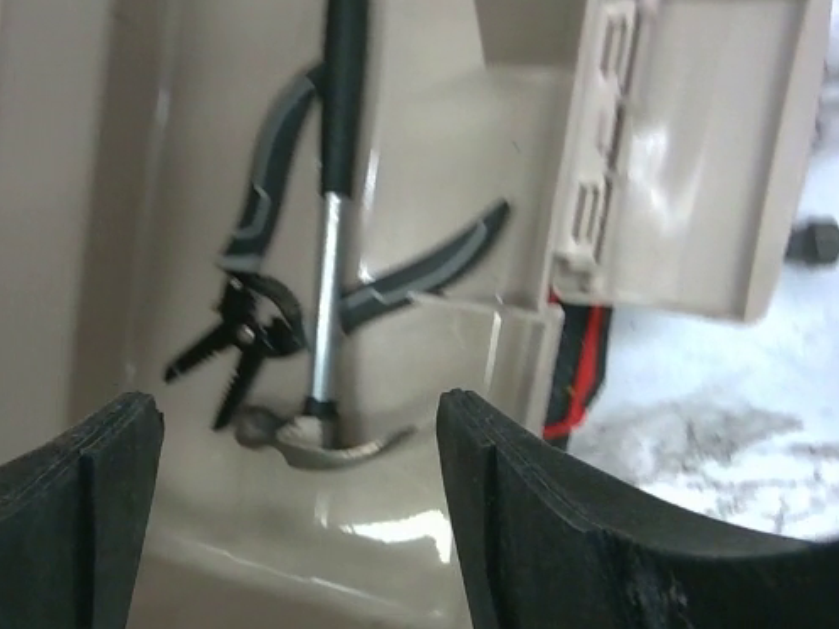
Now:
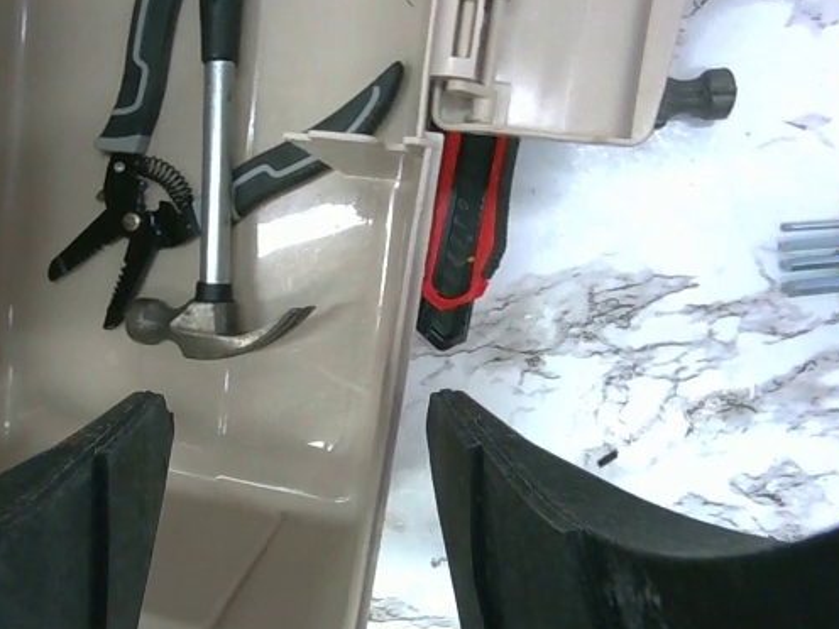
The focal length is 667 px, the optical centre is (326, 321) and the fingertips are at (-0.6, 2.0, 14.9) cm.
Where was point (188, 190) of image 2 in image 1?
[299, 309]
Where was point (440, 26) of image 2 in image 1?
[563, 206]
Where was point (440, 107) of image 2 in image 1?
[558, 277]
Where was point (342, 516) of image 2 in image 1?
out of view
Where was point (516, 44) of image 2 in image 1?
[632, 224]
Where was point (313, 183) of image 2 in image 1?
[419, 309]
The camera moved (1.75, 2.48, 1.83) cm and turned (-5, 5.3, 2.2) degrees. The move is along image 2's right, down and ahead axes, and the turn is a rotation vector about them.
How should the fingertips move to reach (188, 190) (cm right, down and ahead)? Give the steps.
Same point in image 1: (299, 309)
Lens distortion: small
Corrected for the turn = (299, 309) rotated by (5, -5.3, -2.2) degrees = (235, 252)
Disparity in y = 252 - 190 = 62 px
Pixels from centre = 252 - 321 = -69 px
Depth = (focal length · move down - pixels from centre · move ahead) / disparity = (667 · 2.48 - (-69) · 1.83) / 62 = (1654.16 - (-126.27)) / 62 = 1780.43 / 62 = 28.7 cm
Right of the camera = (x - centre x) · depth / focal length = (188 - 326) · 28.7 / 667 = -5.9 cm
Down from the camera = (y - centre y) · depth / focal length = (190 - 321) · 28.7 / 667 = -5.6 cm
Offset = (right, down, depth) - fingertips = (-5.9, -5.6, 28.7) - (-0.6, 2.0, 14.9) = (-5.3, -7.6, 13.8) cm
Between the fingers? no
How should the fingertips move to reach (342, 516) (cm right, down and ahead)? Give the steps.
Same point in image 1: out of view, so can't triangulate
Depth by eye ≈ 28.6 cm
Right of the camera = (x - centre x) · depth / focal length = (342 - 326) · 28.6 / 667 = 0.7 cm
Down from the camera = (y - centre y) · depth / focal length = (516 - 321) · 28.6 / 667 = 8.4 cm
Offset = (right, down, depth) - fingertips = (0.7, 8.4, 28.6) - (-0.6, 2.0, 14.9) = (1.3, 6.4, 13.7) cm
Between the fingers? no
